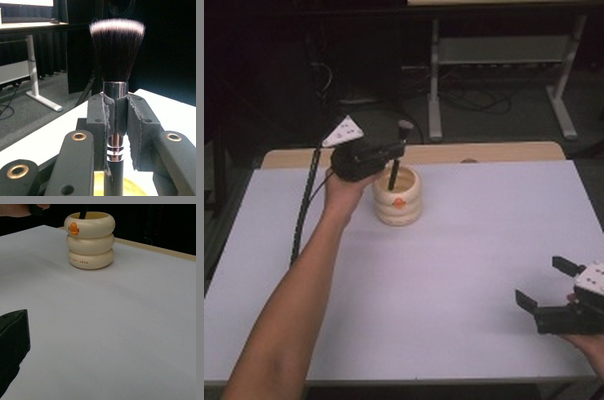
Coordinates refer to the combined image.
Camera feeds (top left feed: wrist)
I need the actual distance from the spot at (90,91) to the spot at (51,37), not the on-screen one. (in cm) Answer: 94 cm
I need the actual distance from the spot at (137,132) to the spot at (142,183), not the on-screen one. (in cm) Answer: 22 cm
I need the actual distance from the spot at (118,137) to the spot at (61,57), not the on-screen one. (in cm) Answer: 238 cm
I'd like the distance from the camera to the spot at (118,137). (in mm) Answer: 105 mm
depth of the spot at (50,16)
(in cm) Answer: 173 cm
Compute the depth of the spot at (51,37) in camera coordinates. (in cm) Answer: 213 cm
